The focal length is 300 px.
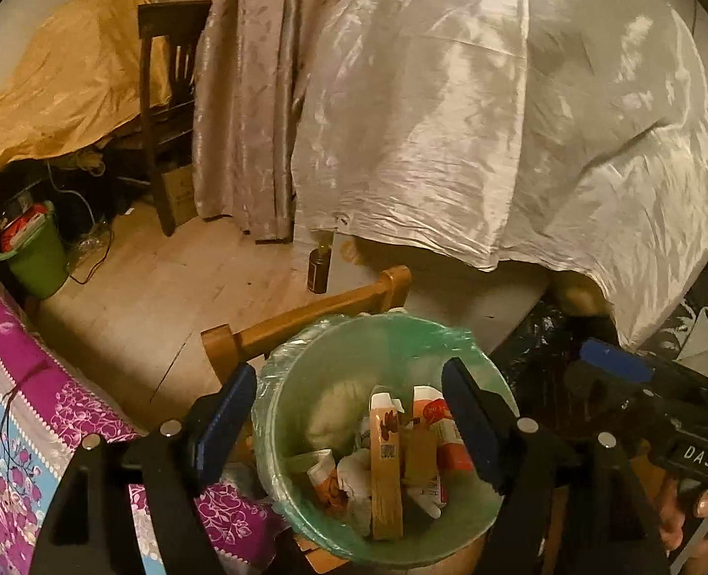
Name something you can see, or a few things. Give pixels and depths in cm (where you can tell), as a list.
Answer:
- floral bedcover [12, 399]
- lined trash bin [466, 537]: 19.2 cm

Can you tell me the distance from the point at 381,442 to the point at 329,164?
65.3cm

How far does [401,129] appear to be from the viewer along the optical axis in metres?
0.376

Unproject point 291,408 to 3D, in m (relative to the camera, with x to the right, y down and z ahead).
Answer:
(-0.061, 0.119, 0.278)

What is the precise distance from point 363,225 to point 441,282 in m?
0.280

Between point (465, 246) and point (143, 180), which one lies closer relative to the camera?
point (465, 246)

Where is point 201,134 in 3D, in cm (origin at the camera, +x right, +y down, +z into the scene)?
(-58.1, -58.8, 94.7)

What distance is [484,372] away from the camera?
0.311 meters

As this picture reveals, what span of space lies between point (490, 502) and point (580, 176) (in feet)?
1.714

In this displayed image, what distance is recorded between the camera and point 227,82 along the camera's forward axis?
0.861 m

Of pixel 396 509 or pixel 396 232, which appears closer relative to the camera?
pixel 396 509

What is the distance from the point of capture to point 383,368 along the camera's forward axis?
362 millimetres

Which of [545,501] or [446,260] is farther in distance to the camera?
[446,260]

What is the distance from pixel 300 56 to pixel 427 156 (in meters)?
0.806

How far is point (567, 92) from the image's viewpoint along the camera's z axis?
11.52 inches

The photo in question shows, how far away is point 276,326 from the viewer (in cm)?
31.4

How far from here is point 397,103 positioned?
37.4cm

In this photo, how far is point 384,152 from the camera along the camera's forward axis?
403mm
